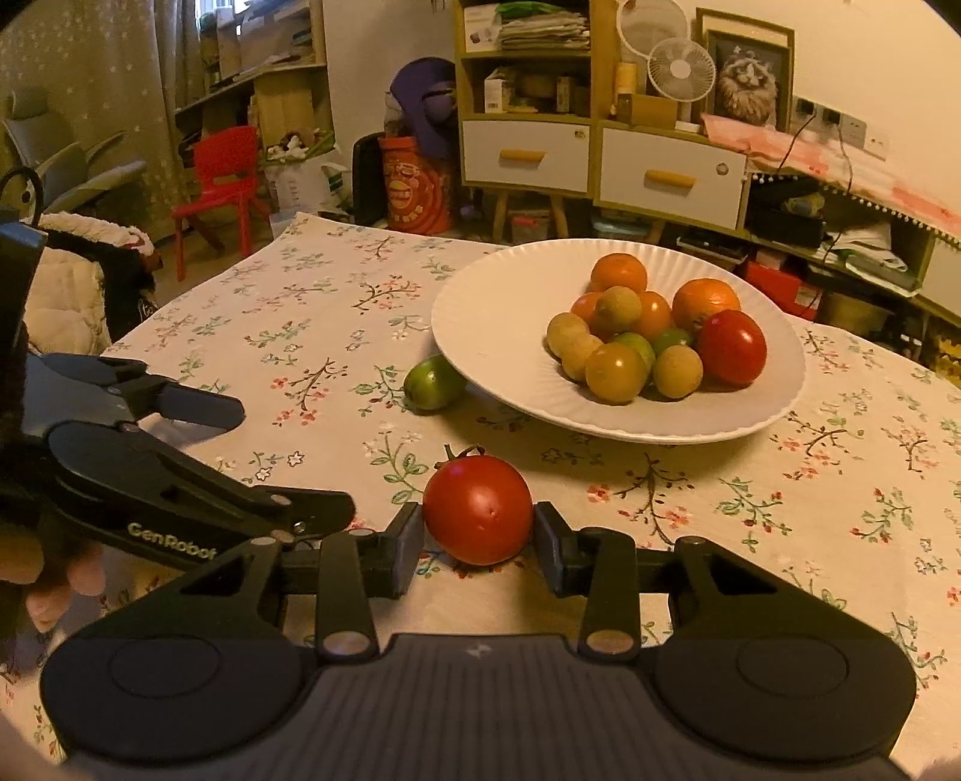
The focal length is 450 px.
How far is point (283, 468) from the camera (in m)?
0.208
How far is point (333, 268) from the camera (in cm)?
39.1
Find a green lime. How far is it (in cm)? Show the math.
Position in the image: (432, 386)
Edges: (419, 363), (446, 406)
Size in the image = sqrt((446 - 419)**2 + (406 - 363)**2) = 51 px
Actual size ~ 2.6 cm
Depth = focal length * actual size / size in the image = 450 * 2.6 / 51 = 22.9 cm
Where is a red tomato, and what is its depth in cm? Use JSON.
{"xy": [732, 348], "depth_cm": 18.7}
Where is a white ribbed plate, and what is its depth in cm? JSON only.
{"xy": [492, 313], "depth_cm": 26.1}
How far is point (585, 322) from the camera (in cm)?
24.9
